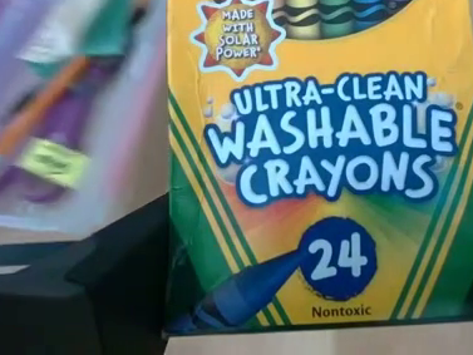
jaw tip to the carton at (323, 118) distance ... 3.2cm
